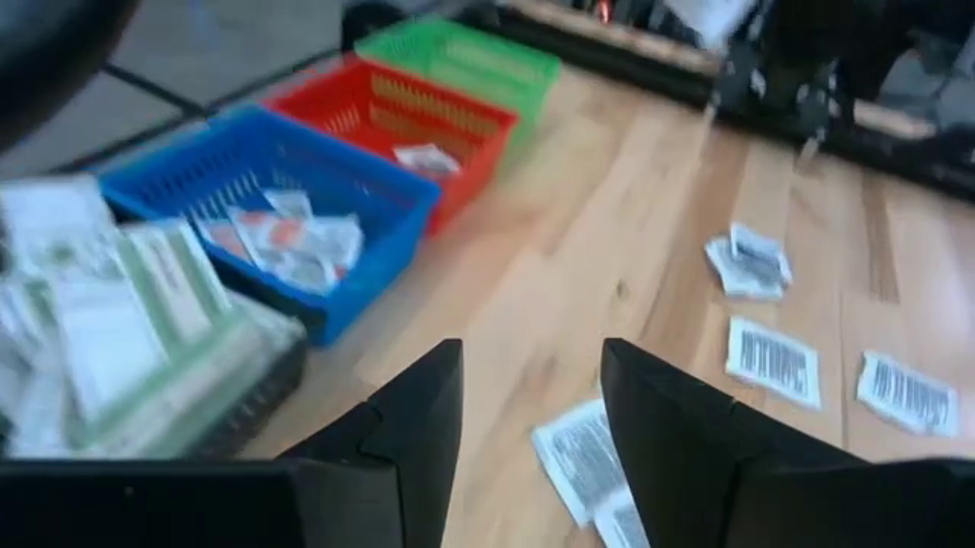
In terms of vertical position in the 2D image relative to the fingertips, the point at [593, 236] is further up.
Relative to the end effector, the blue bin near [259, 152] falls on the left.
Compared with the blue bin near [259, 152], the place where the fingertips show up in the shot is lower.
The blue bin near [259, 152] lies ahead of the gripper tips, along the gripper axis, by 10 inches.
